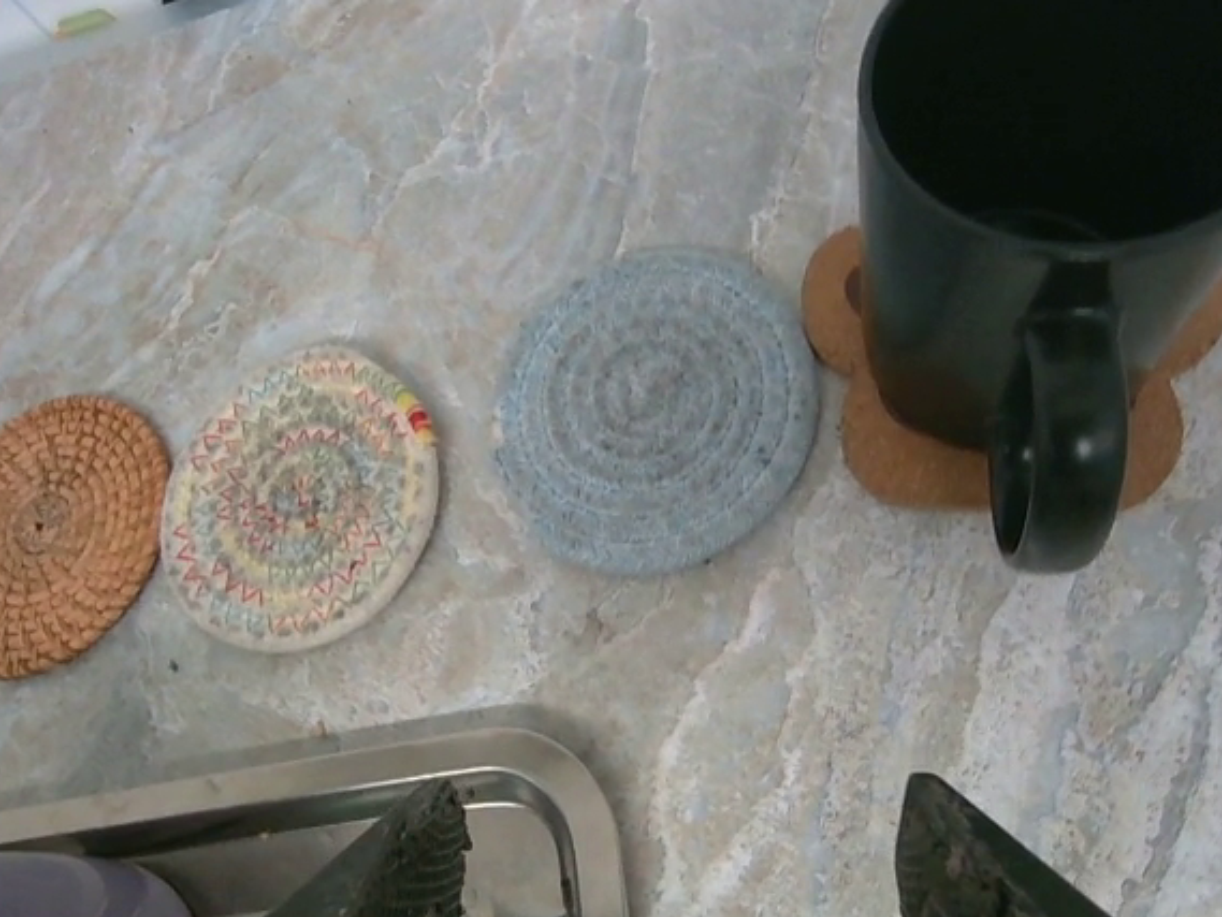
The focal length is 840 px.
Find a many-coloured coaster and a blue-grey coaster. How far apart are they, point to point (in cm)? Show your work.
Many-coloured coaster: pixel (297, 499), depth ≈ 28.0 cm
Blue-grey coaster: pixel (656, 409), depth ≈ 26.0 cm
Offset across the image ≈ 12.3 cm
Depth offset = 28.0 − 26.0 = 2.0 cm
Total distance = √(offset across the image² + depth offset²) = √(12.3² + 2.0²) = 12.5 cm
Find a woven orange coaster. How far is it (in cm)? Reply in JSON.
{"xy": [54, 533], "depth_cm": 30.2}
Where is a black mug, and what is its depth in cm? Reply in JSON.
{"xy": [1085, 215], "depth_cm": 23.4}
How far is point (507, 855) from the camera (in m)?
0.23
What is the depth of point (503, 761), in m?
0.23
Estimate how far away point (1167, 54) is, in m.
0.17
